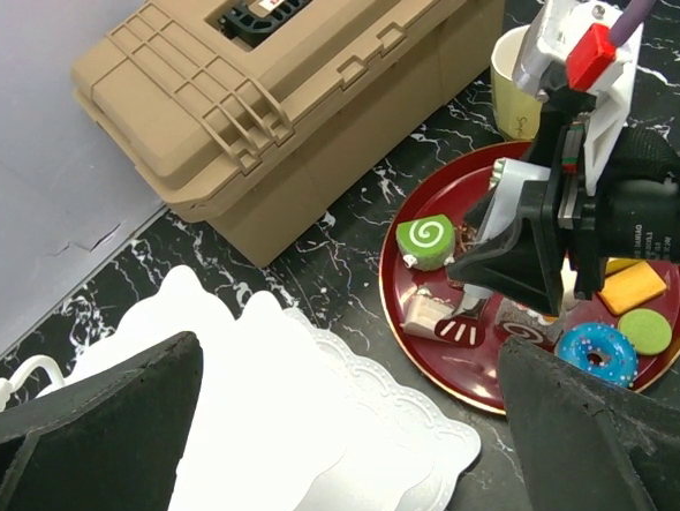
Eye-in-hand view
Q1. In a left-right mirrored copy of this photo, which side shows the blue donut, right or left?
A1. left

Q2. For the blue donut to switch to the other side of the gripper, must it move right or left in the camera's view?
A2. left

